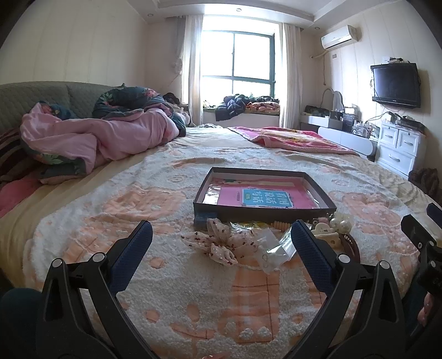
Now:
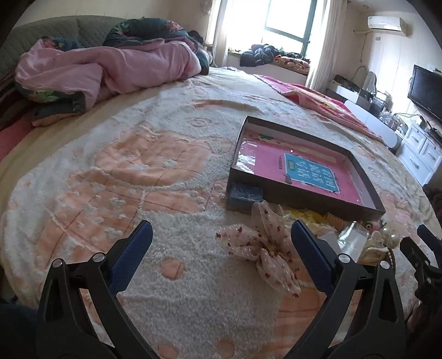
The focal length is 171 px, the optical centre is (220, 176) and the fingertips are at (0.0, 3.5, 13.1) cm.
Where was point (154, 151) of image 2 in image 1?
[144, 202]
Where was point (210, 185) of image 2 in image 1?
[184, 217]
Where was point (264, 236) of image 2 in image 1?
[214, 237]
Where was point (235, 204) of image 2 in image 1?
[199, 225]
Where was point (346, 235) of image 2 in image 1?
[288, 232]
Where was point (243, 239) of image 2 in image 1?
[199, 239]
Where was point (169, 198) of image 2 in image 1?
[155, 227]
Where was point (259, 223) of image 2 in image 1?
[211, 230]
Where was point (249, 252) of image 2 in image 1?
[203, 245]
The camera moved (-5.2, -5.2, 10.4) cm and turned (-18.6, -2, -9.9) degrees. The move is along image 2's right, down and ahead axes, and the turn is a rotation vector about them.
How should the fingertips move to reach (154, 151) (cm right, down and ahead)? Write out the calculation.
Match in image 1: (144, 202)
Lens distortion: too large to triangulate
Depth by eye ≈ 28.9 cm
Right of the camera ≈ -12.0 cm
Down from the camera ≈ -4.4 cm
Offset = (right, down, depth) − fingertips = (-12.0, -4.4, 28.9) − (0.0, 3.5, 13.1) = (-12.0, -7.9, 15.8) cm
Between the fingers? no
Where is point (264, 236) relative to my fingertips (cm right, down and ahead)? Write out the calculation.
Match in image 1: (214, 237)
Lens distortion: small
Without the rotation = (214, 237) rotated by (18.6, 2, 9.9) degrees = (215, 178)
Disparity in y = 178 − 236 = -58 px
Pixels from centre = 178 − 176 = 2 px
Depth = (focal length × move down − pixels from centre × move ahead) / disparity = (171 × (-5.2) − 2 × 10.4) / (-58) = (-889.2 − 20.8) / (-58) = -910 / (-58) = 15.7 cm
Right of the camera ≈ 4.3 cm
Down from the camera ≈ 5.9 cm
Offset = (right, down, depth) − fingertips = (4.3, 5.9, 15.7) − (0.0, 3.5, 13.1) = (4.3, 2.4, 2.6) cm
Between the fingers? no
